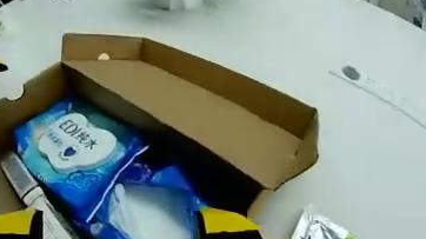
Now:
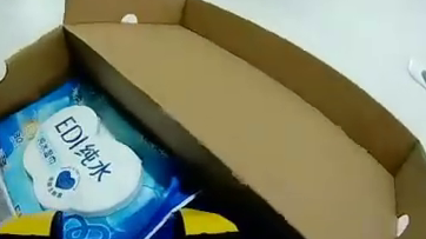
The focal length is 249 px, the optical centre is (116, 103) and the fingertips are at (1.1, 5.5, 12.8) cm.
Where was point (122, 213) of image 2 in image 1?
[106, 165]
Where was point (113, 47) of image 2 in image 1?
[96, 74]
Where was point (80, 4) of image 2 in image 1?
[72, 47]
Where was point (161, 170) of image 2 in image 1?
[128, 138]
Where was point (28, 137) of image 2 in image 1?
[40, 134]
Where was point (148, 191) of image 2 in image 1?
[121, 153]
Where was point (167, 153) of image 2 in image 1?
[132, 129]
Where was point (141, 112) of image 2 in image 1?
[115, 107]
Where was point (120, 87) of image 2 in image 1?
[103, 98]
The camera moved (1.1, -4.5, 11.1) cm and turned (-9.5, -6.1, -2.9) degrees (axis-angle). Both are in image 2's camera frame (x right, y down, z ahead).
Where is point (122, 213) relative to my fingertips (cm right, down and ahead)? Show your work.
In image 1: (106, 165)
Lens distortion: too large to triangulate
Depth by eye ≈ 13.5 cm
Right of the camera ≈ 0.4 cm
Down from the camera ≈ 6.5 cm
Offset = (right, down, depth) − fingertips = (0.4, 6.5, 13.5) − (1.1, 5.5, 12.8) = (-0.7, 1.0, 0.7) cm
Between the fingers? maybe
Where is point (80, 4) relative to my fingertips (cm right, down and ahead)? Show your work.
In image 1: (72, 47)
Lens distortion: small
Without the rotation = (72, 47) rotated by (9.5, 6.1, 2.9) degrees = (101, 1)
Parallax in x = 101 − 80 = 21 px
Pixels from centre = 101 − 116 = -15 px
Depth = (focal length × move right − pixels from centre × move ahead) ÷ parallax = (249 × 1.1 − (-15) × 11.1) ÷ 21 = (273.9 − (-166.5)) ÷ 21 = 440.4 ÷ 21 = 21.0 cm
Right of the camera ≈ -3.3 cm
Down from the camera ≈ -8.9 cm
Offset = (right, down, depth) − fingertips = (-3.3, -8.9, 21.0) − (1.1, 5.5, 12.8) = (-4.4, -14.4, 8.2) cm
Between the fingers? no
